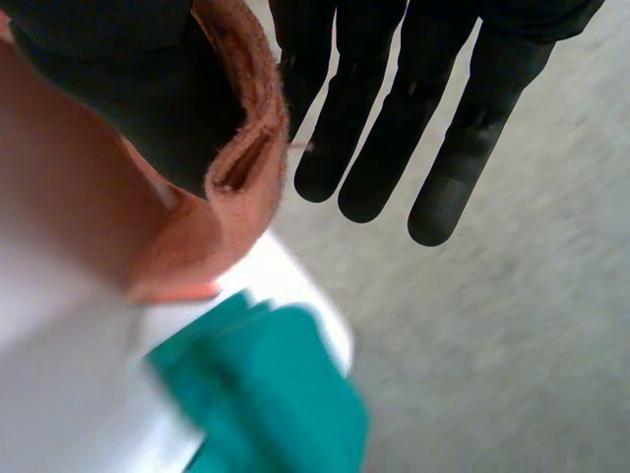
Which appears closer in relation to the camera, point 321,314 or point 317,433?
point 317,433

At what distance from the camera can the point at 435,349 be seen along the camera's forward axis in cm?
66.6

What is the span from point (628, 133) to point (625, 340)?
323 mm

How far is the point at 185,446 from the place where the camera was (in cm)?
26.7

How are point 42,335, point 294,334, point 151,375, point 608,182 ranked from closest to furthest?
point 42,335
point 151,375
point 294,334
point 608,182

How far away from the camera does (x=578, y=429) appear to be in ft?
2.170

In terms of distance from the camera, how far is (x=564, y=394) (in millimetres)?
650

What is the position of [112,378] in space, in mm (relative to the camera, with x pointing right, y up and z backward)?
(-132, -97, -255)

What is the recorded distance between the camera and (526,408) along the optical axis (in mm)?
667

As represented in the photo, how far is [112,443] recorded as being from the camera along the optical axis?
0.750ft

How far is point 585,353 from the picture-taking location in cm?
62.6

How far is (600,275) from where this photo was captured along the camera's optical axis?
59.2cm

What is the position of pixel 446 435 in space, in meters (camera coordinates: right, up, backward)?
(0.247, -0.370, -0.706)

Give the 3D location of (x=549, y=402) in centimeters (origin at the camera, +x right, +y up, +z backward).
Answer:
(40.8, -29.0, -65.7)

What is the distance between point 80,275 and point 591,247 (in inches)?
26.25

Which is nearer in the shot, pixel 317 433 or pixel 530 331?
pixel 317 433

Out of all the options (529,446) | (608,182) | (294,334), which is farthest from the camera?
(529,446)

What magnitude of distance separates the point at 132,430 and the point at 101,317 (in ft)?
0.266

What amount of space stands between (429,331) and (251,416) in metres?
0.467

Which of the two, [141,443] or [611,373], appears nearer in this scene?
[141,443]

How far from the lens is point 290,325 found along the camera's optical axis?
1.256 ft

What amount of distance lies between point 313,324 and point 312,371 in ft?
0.257

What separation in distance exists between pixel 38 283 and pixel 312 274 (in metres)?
0.453
